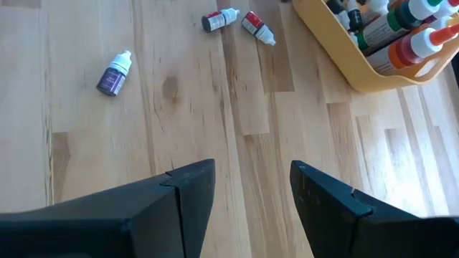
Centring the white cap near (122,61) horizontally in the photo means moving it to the right.
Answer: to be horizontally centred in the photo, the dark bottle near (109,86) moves right.
